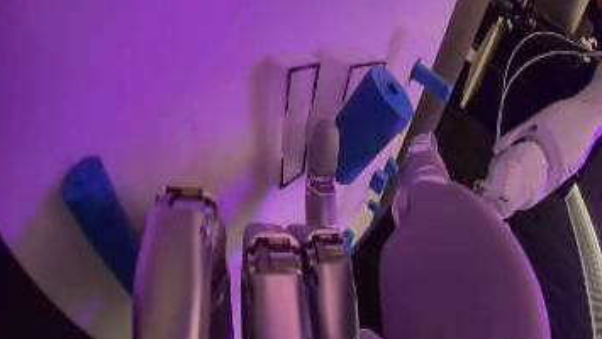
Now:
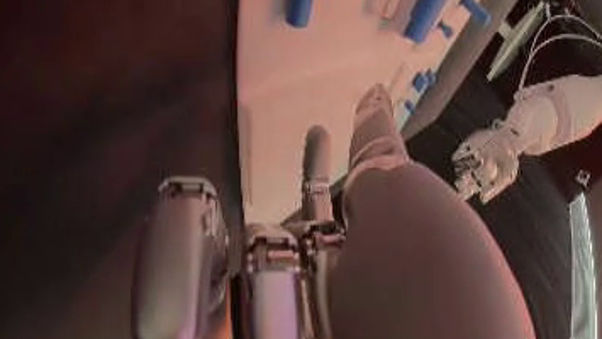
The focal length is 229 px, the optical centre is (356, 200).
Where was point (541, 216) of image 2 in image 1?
[539, 225]
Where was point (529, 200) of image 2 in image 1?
[525, 214]
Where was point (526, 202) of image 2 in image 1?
[522, 217]
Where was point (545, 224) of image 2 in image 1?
[544, 232]
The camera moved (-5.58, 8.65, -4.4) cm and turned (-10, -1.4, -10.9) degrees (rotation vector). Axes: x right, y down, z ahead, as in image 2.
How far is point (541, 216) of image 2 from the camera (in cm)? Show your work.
Same point in image 1: (539, 225)
Lens distortion: too large to triangulate
Depth ≈ 172.5 cm
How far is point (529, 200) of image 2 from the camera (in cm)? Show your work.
Same point in image 1: (525, 214)
Lens distortion: too large to triangulate
Depth ≈ 169.6 cm
